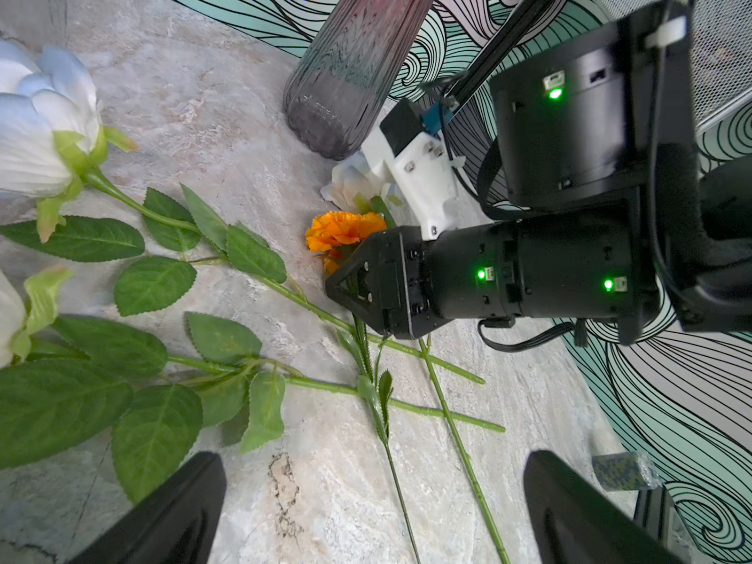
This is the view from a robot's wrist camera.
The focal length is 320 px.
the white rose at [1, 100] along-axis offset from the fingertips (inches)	3.8
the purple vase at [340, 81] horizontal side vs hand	left
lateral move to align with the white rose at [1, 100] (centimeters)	16.3 to the left
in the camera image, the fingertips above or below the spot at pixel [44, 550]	above
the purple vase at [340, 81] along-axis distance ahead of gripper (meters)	0.312
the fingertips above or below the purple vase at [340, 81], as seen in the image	below
